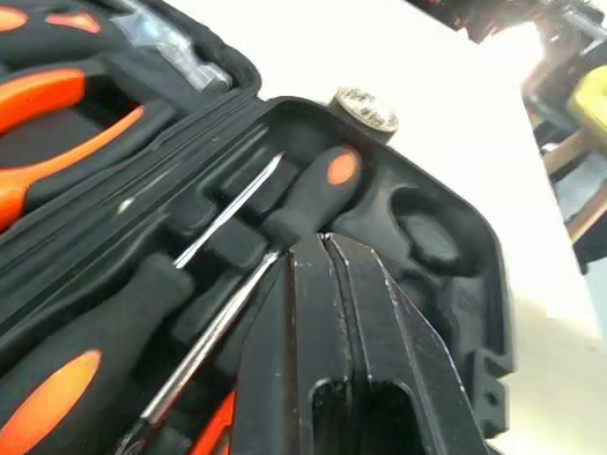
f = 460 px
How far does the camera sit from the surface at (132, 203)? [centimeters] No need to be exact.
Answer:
14
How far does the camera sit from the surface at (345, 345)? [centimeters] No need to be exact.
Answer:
6
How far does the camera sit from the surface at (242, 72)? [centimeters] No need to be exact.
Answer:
23
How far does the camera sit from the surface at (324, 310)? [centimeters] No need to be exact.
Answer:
7
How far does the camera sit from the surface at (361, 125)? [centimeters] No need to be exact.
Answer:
26
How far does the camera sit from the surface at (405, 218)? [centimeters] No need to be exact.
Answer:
22
